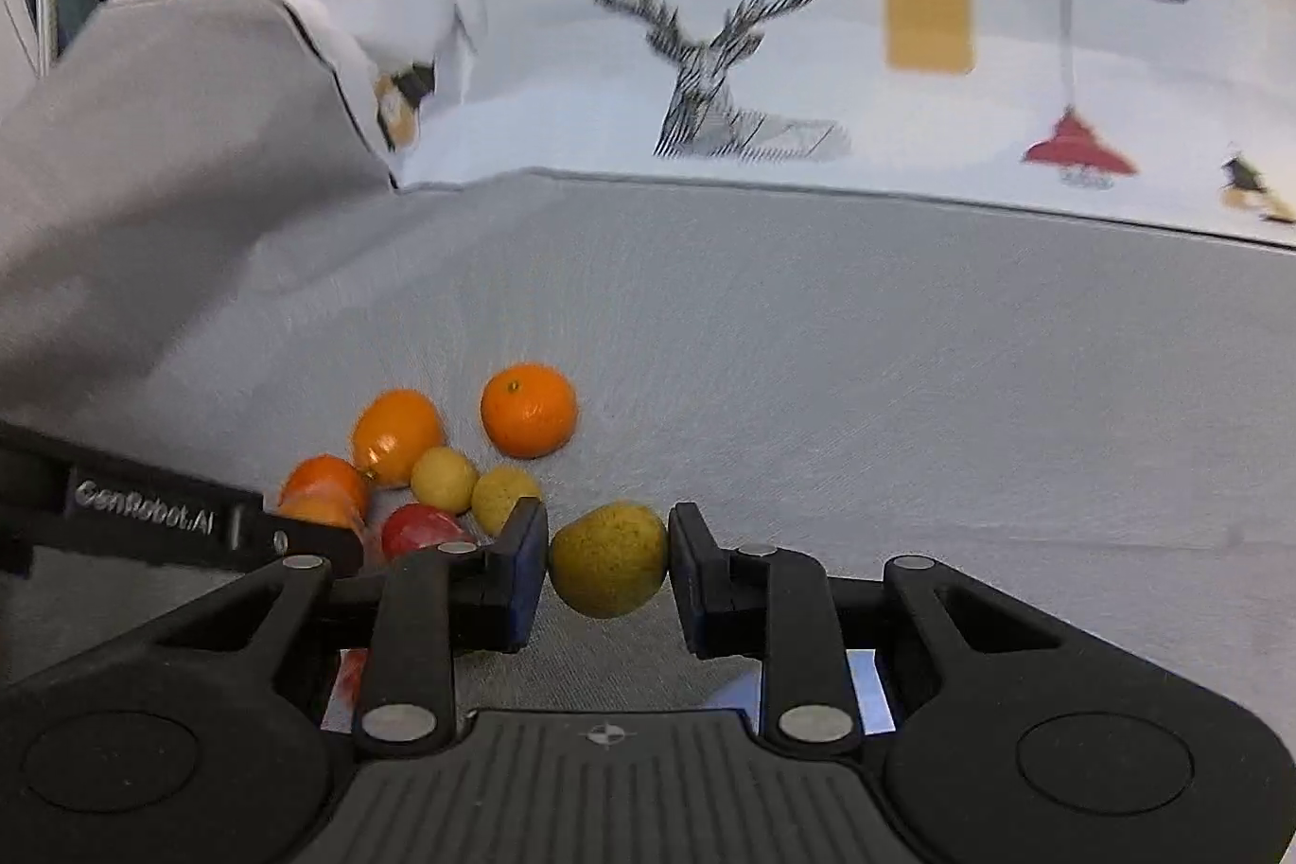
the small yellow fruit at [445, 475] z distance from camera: 25.8 centimeters.
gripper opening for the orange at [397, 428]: 4.1 centimeters.
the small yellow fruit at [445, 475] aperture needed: 2.4 centimeters.
